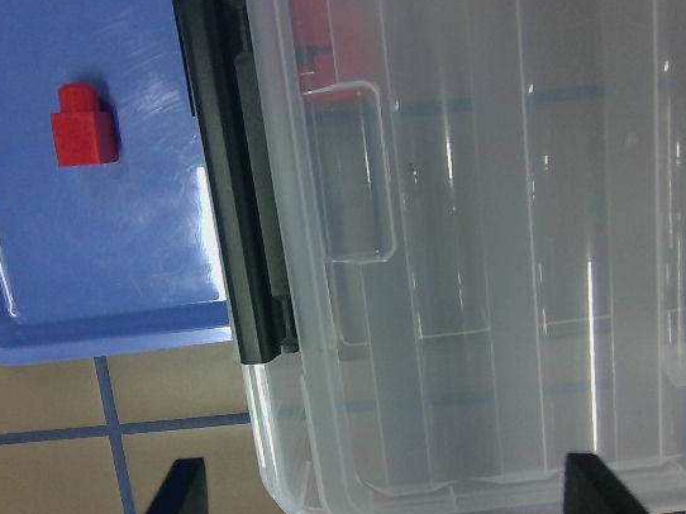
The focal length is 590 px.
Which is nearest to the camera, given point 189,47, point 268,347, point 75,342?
point 189,47

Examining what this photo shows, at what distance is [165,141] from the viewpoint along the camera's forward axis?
0.436m

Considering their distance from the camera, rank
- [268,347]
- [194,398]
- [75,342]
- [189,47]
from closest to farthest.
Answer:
[189,47], [268,347], [75,342], [194,398]

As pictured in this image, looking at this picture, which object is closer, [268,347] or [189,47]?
[189,47]

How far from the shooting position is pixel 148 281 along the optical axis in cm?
46.0

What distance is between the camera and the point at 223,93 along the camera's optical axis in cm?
26.2

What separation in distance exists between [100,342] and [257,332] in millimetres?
215

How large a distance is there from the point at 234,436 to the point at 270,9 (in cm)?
35.5

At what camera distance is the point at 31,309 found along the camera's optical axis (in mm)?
463

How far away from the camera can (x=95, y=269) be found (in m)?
0.457

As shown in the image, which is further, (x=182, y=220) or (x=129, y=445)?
(x=129, y=445)

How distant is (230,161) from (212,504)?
35.8 centimetres

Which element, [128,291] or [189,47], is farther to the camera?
[128,291]

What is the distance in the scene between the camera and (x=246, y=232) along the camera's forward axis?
10.87 inches

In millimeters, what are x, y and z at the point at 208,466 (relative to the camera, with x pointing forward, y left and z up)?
(499, 115, -179)

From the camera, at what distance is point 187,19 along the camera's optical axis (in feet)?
0.836

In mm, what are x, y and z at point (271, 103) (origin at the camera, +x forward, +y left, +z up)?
(267, 33, 70)

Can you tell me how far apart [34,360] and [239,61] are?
0.312 metres

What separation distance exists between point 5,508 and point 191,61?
0.455 m

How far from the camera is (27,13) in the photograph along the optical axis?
41.5 centimetres

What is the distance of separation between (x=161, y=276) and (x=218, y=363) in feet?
0.278

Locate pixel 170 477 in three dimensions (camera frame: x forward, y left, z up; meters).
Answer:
(0.134, 0.040, -0.051)

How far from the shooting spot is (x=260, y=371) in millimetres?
294
